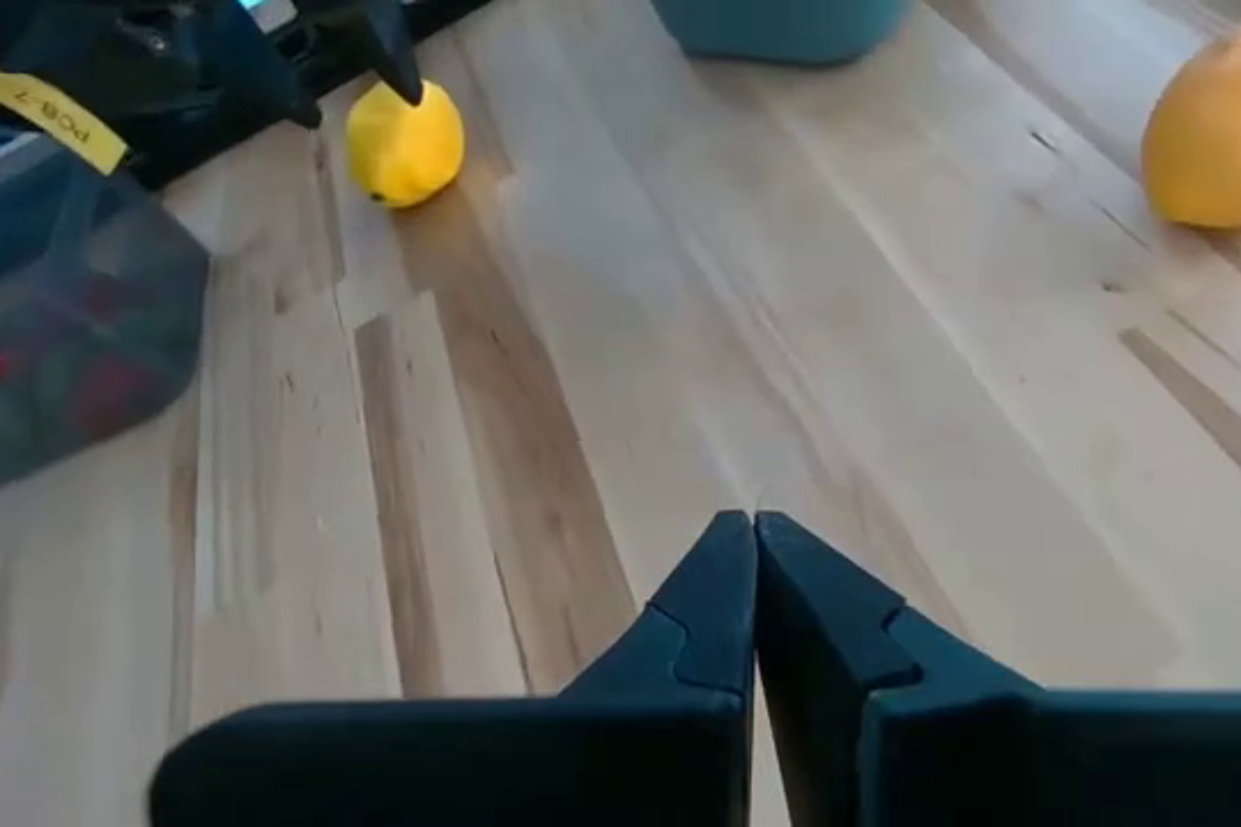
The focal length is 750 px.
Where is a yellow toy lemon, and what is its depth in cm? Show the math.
Position in the image: (405, 138)
Edges: (348, 144), (463, 144)
Apparent span = 463 - 348 = 115 px
Actual span ≈ 5.4 cm
Depth = focal length · actual span / apparent span = 750 · 5.4 / 115 = 35.2 cm
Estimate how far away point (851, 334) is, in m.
0.27
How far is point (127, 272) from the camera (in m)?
0.35
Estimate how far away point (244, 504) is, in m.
0.32
